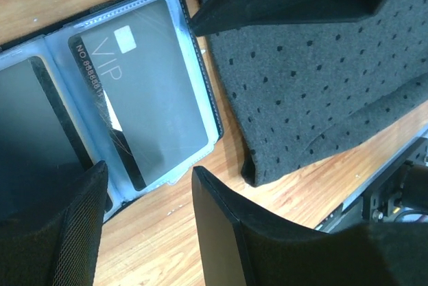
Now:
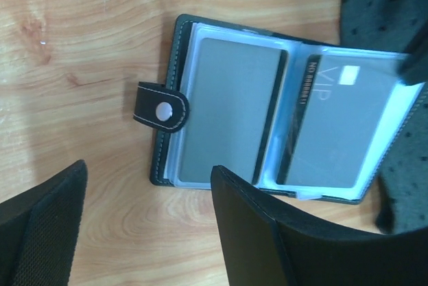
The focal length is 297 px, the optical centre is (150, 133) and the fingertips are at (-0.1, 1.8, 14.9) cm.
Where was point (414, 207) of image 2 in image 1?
[271, 153]
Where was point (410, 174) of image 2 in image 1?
[267, 120]
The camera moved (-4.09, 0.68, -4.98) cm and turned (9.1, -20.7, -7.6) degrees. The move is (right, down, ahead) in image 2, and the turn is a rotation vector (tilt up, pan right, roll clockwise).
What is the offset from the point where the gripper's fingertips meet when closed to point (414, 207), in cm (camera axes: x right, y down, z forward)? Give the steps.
Same point in image 1: (271, 153)
Lens distortion: small
Corrected for the turn = (271, 153) rotated by (-9.1, 20.7, 7.6) degrees = (424, 243)
Disparity in y = 243 - 207 = 36 px
Pixels from centre = 243 - 133 = 110 px
Depth = (focal length × move down - pixels from centre × move ahead) / disparity = (297 × 0.68 - 110 × (-4.98)) / 36 = (201.96 - (-547.8)) / 36 = 749.76 / 36 = 20.8 cm
Right of the camera ≈ 18.8 cm
Down from the camera ≈ 5.3 cm
Offset = (right, down, depth) - fingertips = (18.8, 5.3, 20.8) - (-0.1, 1.8, 14.9) = (18.9, 3.5, 5.9) cm
Would the fingertips close on that exact spot? no
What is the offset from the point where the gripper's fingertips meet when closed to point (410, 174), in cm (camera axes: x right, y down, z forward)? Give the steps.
Same point in image 1: (267, 120)
Lens distortion: small
Corrected for the turn = (267, 120) rotated by (-9.1, 20.7, 7.6) degrees = (419, 199)
Disparity in y = 199 - 174 = 25 px
Pixels from centre = 199 - 133 = 66 px
Depth = (focal length × move down - pixels from centre × move ahead) / disparity = (297 × 0.68 - 66 × (-4.98)) / 25 = (201.96 - (-328.68)) / 25 = 530.64 / 25 = 21.2 cm
Right of the camera ≈ 18.8 cm
Down from the camera ≈ 3.0 cm
Offset = (right, down, depth) - fingertips = (18.8, 3.0, 21.2) - (-0.1, 1.8, 14.9) = (18.9, 1.2, 6.3) cm
Would the fingertips close on that exact spot? no
